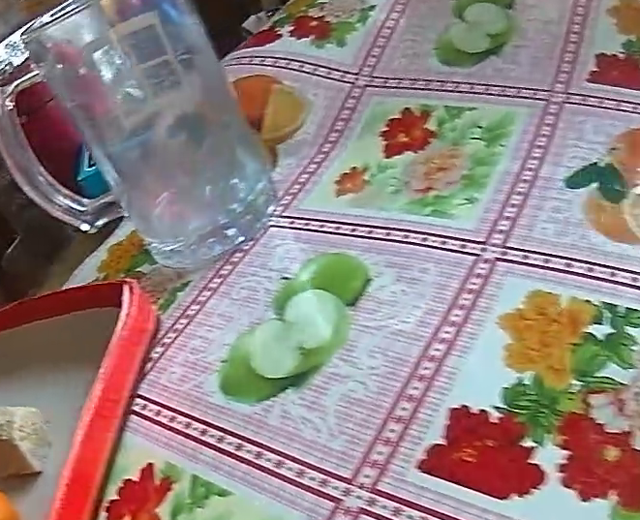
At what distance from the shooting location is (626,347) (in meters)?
0.191

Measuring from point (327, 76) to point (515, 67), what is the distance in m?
0.118

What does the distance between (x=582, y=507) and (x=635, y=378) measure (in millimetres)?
53

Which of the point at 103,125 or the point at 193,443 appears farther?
the point at 103,125

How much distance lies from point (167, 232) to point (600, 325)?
0.209m

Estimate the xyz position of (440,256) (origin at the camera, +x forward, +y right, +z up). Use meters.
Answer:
(0.256, 0.052, 0.002)

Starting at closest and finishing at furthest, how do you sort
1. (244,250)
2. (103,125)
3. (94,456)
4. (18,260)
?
1. (94,456)
2. (103,125)
3. (244,250)
4. (18,260)

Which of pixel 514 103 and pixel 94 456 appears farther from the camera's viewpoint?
pixel 514 103

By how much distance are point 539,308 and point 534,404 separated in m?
0.044

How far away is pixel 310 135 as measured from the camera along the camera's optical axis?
363 millimetres

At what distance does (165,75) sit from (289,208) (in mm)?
103

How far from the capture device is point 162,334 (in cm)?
27.5

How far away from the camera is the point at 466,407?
0.194m

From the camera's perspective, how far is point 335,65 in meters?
0.381

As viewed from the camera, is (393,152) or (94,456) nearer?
(94,456)

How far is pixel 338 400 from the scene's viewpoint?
0.213m

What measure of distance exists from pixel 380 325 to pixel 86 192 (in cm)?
24.6

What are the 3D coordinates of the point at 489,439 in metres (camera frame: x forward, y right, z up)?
(0.182, 0.055, -0.057)

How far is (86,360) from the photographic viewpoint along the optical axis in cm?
27.2

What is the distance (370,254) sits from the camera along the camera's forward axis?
27.1cm

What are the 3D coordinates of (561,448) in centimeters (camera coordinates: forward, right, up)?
(17.1, 7.7, -5.7)

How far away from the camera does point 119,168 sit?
283 millimetres

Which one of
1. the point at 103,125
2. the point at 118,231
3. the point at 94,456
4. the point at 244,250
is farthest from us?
the point at 118,231
